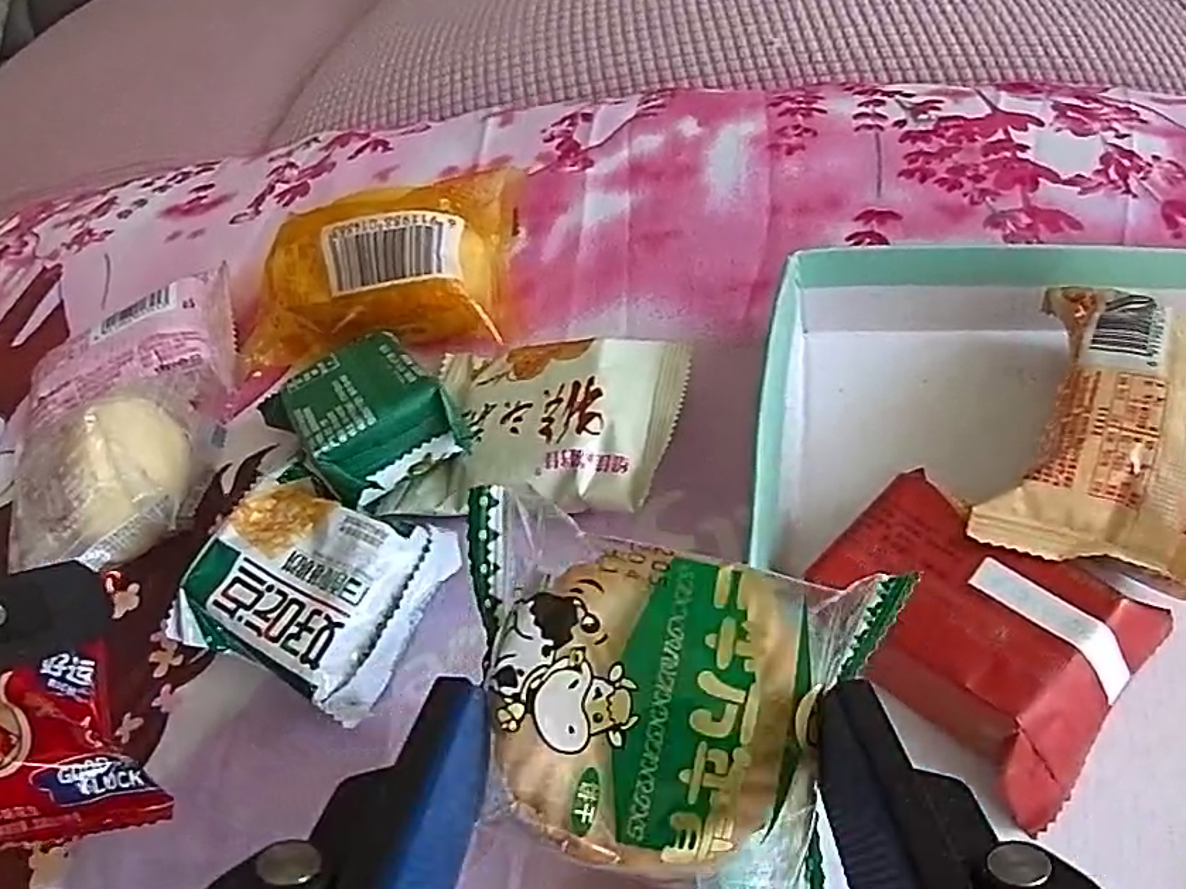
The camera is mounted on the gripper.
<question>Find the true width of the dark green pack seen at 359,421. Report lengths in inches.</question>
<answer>1.6</answer>
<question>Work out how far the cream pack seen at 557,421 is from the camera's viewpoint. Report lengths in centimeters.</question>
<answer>23.1</answer>
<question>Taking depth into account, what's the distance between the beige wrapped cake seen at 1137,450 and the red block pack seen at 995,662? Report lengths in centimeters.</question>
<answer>5.6</answer>
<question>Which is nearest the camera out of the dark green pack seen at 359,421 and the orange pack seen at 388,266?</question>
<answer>dark green pack</answer>
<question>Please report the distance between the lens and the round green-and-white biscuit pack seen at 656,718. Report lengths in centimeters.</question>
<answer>12.1</answer>
